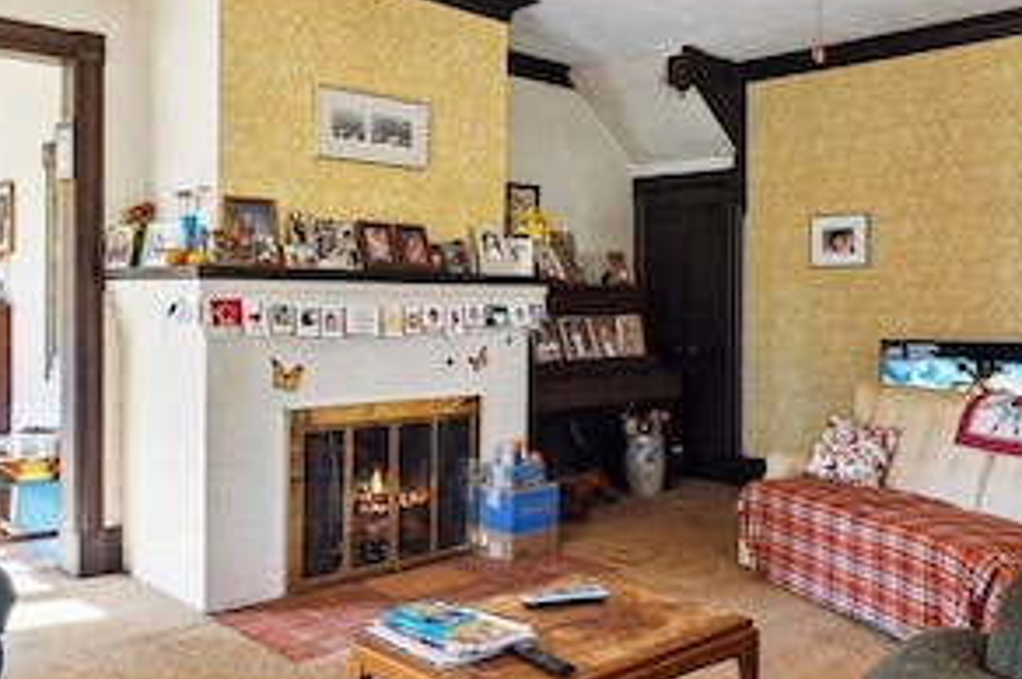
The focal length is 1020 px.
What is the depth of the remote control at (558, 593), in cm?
248.4
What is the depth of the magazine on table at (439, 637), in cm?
218.8
